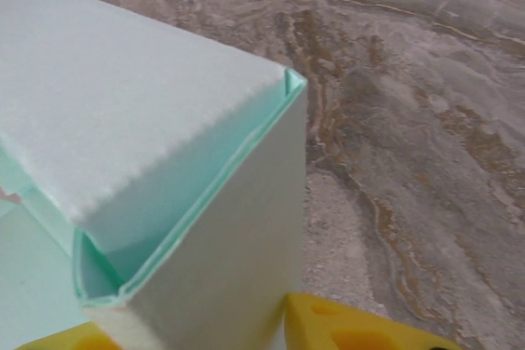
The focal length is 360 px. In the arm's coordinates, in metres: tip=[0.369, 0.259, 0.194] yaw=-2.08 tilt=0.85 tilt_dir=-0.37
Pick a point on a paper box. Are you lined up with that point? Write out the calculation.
Paper box: at (149, 138)
Spot straight below the gripper: (232, 311)
Gap right in the image ≈ -0.006 m
Gap up in the image ≈ 0.024 m
Image right, in the arm's axes = (cos(yaw), sin(yaw)) = (cos(-2.08), sin(-2.08)) = (-0.487, -0.873)
Image up, in the arm's axes = (-sin(yaw), cos(yaw)) = (0.873, -0.487)
Move = gap right × image right + gap up × image up = -0.006 × (-0.487, -0.873) + 0.024 × (0.873, -0.487) = (0.024, -0.006) m
New position = tip + move = (0.369, 0.259) + (0.024, -0.006) = (0.393, 0.253) m
Distance to move = √(0.024² + (-0.006)²) = 0.025 m
Lined up (within 0.02 m)? 0.025 ≥ 0.02, so no
